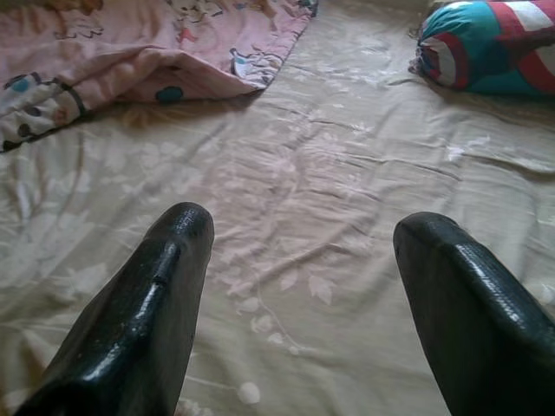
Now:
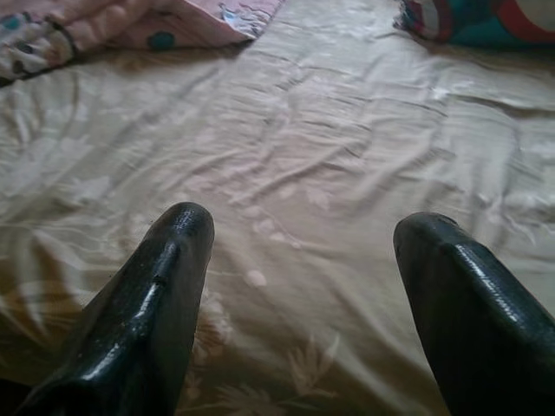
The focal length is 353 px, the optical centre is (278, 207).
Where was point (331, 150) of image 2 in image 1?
[337, 228]
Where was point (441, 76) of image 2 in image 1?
[457, 131]
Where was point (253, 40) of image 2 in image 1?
[263, 89]
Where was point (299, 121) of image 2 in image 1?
[306, 190]
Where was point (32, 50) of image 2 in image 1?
[39, 112]
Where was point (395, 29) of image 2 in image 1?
[410, 73]
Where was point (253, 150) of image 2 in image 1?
[256, 227]
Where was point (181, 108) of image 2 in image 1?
[185, 174]
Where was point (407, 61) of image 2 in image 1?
[421, 113]
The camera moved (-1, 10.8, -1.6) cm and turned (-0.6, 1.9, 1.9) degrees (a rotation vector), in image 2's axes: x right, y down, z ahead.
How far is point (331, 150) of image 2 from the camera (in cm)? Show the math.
In image 1: (337, 228)
Lens distortion: small
Corrected for the turn = (337, 228) rotated by (0.6, -1.9, -1.9) degrees = (326, 222)
Parallax in y = 222 - 150 = 72 px
Pixels from centre = 222 - 207 = 15 px
Depth = (focal length * move down - pixels from centre * move ahead) / parallax = (353 * 10.8 - 15 * (-1.6)) / 72 = (3812.4 - (-24)) / 72 = 3836.4 / 72 = 53.3 cm
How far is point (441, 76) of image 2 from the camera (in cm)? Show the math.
In image 1: (457, 131)
Lens distortion: small
Corrected for the turn = (457, 131) rotated by (0.6, -1.9, -1.9) degrees = (440, 123)
Parallax in y = 123 - 76 = 47 px
Pixels from centre = 123 - 207 = -84 px
Depth = (focal length * move down - pixels from centre * move ahead) / parallax = (353 * 10.8 - (-84) * (-1.6)) / 47 = (3812.4 - 134.4) / 47 = 3678 / 47 = 78.3 cm
